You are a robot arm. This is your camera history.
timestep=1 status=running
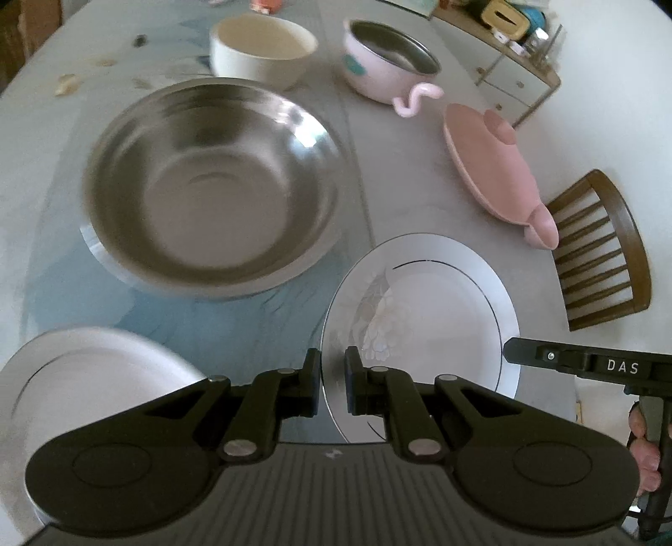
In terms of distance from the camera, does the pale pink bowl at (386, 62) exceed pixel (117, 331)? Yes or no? yes
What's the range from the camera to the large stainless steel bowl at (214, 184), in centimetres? 23.8
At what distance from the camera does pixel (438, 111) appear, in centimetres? 39.2
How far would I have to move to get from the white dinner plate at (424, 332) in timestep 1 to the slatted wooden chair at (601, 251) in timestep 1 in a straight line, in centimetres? 97.4
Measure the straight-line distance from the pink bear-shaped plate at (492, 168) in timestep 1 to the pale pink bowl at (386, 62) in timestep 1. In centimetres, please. 21.2
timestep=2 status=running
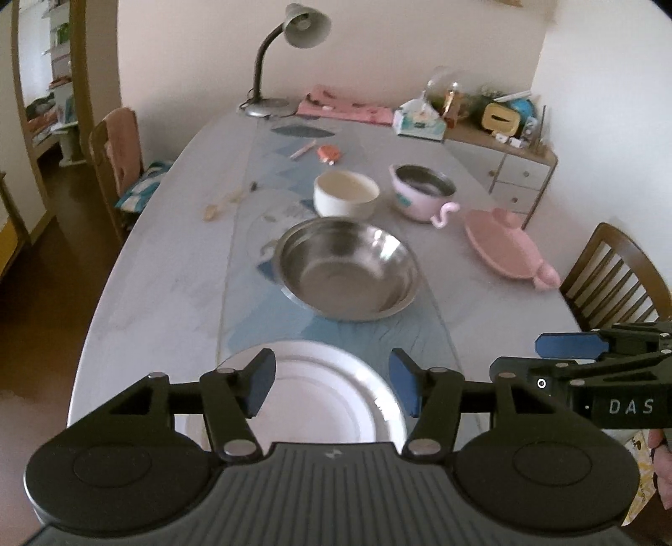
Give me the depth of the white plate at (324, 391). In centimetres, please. 31.1
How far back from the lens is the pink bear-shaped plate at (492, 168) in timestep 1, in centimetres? 38.1
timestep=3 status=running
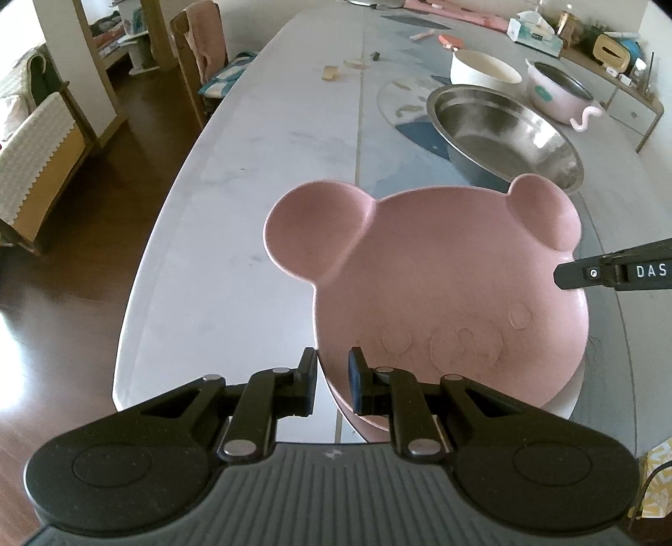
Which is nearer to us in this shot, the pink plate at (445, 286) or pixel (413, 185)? pink plate at (445, 286)
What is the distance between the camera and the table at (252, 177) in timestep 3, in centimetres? 29.8
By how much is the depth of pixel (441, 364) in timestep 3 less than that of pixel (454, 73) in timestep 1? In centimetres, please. 30.3
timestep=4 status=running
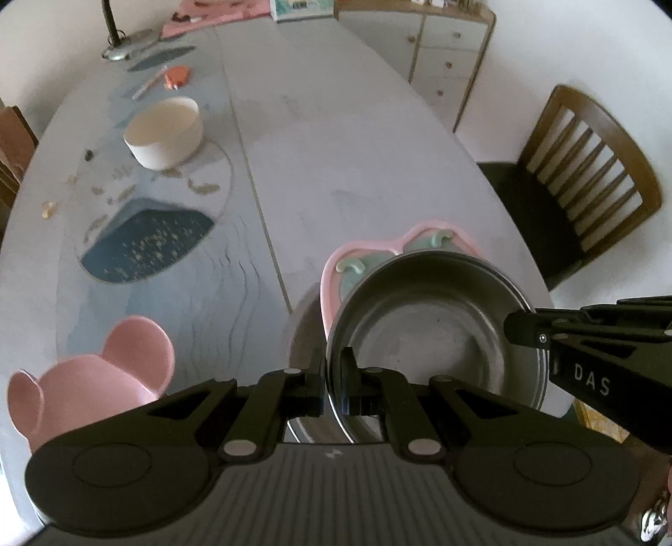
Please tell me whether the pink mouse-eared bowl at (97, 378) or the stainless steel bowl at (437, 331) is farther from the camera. pink mouse-eared bowl
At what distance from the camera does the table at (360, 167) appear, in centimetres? 38.1
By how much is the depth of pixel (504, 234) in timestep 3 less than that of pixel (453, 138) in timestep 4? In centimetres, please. 22.8
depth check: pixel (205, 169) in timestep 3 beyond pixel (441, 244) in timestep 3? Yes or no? yes
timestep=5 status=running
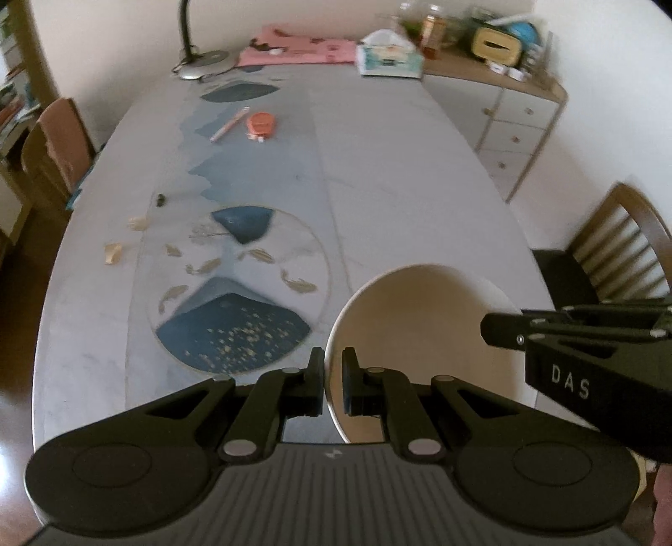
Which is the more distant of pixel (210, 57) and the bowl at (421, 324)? pixel (210, 57)
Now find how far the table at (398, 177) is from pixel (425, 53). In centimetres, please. 58.9
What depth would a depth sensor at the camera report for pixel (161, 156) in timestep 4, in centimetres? 34.0
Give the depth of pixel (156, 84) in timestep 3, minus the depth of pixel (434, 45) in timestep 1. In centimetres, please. 140.8
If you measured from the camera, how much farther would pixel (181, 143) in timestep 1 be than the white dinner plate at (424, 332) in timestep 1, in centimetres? 4.0
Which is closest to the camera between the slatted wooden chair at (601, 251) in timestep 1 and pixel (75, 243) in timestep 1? pixel (75, 243) in timestep 1
